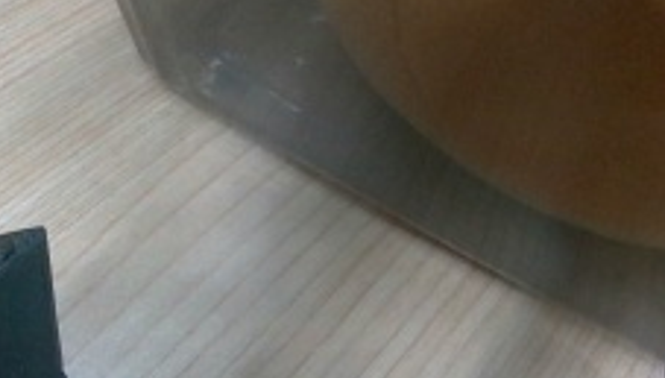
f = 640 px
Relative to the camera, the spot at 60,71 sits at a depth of 169 mm.
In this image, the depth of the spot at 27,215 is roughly 145 mm.
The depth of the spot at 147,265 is 140 mm.
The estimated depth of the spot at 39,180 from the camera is 150 mm.
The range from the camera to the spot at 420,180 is 137 mm.
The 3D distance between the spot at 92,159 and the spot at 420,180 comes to 80 mm.
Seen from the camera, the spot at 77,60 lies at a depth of 172 mm.
